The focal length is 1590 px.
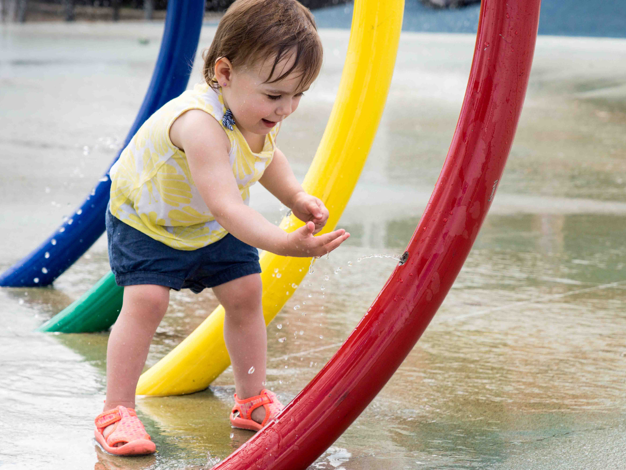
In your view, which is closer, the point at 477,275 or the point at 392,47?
the point at 392,47

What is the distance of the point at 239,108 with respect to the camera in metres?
3.35

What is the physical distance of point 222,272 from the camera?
3.75 metres

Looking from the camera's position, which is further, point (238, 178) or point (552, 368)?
point (552, 368)

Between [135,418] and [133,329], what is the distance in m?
0.20

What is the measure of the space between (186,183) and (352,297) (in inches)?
103

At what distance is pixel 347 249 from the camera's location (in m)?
7.41

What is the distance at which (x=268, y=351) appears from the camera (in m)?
4.94

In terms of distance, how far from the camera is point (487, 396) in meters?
4.28

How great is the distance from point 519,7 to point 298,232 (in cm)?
58

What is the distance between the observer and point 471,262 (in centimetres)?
715

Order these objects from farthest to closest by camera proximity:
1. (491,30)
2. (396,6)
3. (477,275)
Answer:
(477,275) → (396,6) → (491,30)

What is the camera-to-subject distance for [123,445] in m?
3.45

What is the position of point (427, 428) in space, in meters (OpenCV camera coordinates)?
(0.28, 0.47, 3.87)

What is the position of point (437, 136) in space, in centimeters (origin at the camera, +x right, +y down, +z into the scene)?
(116, -91, 1475)

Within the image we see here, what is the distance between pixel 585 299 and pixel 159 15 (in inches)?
1949

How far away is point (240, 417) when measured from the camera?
3.86 m

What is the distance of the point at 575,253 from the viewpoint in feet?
24.5

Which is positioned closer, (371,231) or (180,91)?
(180,91)

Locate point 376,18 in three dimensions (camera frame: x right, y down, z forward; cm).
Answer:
(17, -57, 419)

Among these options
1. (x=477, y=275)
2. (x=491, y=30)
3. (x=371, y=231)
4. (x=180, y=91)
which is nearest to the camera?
(x=491, y=30)

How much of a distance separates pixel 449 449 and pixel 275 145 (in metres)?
0.82

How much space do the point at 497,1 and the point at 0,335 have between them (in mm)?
2576
